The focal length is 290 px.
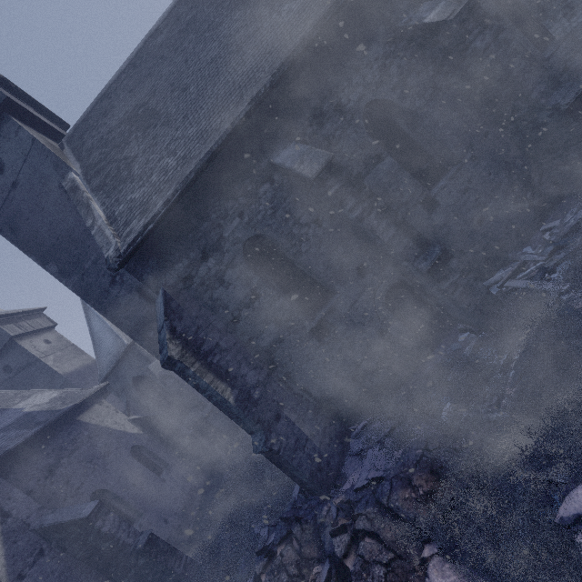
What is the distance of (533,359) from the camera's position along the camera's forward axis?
4594 millimetres

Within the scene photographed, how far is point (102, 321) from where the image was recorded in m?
16.5

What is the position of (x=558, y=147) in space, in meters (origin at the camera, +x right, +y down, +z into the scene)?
(6.01, -3.21, 6.53)

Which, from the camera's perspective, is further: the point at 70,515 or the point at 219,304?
the point at 70,515

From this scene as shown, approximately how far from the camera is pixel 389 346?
7.42 meters

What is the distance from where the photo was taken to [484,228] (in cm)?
733

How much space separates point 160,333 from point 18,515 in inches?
305

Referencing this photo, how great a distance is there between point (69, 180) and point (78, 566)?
11.4 meters

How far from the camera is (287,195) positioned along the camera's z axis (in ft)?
23.0

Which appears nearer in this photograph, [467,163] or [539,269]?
[539,269]

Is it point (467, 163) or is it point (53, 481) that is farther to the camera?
point (53, 481)

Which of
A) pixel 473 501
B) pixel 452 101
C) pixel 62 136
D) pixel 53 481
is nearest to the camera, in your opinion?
pixel 473 501

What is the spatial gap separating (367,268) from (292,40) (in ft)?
18.3

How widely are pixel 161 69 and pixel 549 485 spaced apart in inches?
516

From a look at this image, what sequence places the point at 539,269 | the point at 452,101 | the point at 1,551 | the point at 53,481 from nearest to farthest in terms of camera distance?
the point at 539,269, the point at 452,101, the point at 1,551, the point at 53,481

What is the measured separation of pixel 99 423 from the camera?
44.3ft

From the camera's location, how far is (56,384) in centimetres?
1812

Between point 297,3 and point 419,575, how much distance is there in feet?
37.7

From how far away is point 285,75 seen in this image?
6.73 metres

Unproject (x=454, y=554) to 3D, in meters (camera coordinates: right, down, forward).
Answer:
(2.16, 3.48, 3.85)

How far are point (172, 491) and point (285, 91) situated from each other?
52.9 ft

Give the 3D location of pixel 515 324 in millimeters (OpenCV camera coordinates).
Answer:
(4222, 625, 5480)

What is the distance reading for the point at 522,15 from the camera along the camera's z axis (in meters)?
7.34
